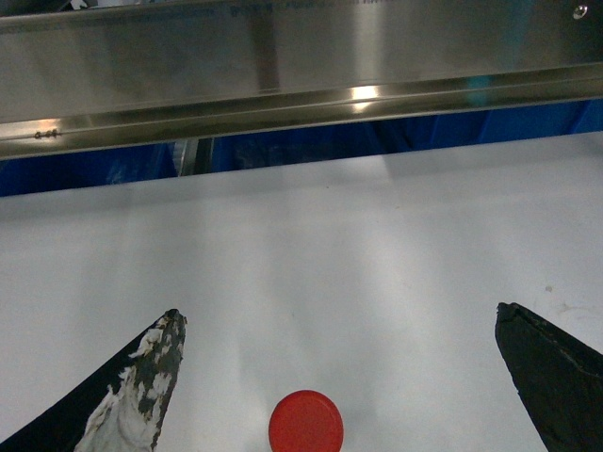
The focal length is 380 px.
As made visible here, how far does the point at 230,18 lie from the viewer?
238 millimetres

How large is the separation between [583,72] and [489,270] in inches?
7.00

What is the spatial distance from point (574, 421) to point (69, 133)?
33.6 centimetres

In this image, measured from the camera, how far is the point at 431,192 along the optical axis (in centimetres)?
37.3

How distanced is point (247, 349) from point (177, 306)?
7.0 centimetres

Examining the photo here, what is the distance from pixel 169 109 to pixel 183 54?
0.048m

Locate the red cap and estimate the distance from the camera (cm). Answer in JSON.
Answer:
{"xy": [306, 425], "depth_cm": 18.9}

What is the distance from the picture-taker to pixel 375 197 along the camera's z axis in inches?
14.56

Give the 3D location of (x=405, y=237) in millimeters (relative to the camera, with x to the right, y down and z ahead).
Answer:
(87, 3, 344)

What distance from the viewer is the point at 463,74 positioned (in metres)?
0.294

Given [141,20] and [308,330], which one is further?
[308,330]

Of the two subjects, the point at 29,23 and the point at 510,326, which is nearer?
the point at 510,326

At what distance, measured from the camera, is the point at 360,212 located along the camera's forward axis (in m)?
0.360

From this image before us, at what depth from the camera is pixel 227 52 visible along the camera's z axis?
25.4 centimetres

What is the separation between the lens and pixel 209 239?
0.346 metres

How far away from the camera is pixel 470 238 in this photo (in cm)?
34.3

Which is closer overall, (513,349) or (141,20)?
(513,349)

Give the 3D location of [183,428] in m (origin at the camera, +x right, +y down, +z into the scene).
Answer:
(-0.086, 0.133, 0.259)
